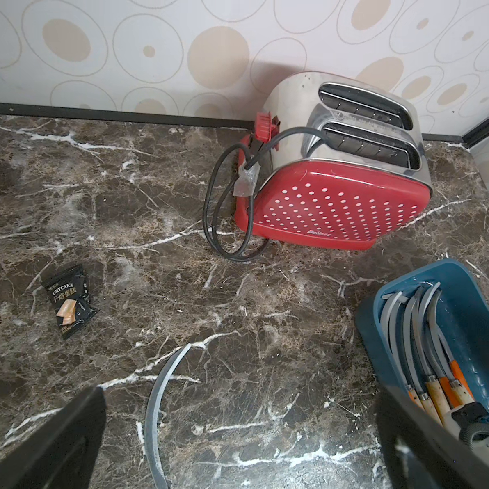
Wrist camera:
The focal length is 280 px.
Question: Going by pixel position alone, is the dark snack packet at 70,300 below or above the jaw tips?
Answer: above

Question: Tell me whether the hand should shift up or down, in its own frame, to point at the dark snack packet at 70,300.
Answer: down

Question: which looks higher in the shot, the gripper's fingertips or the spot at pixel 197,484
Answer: the gripper's fingertips

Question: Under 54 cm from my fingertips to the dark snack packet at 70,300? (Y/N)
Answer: Y

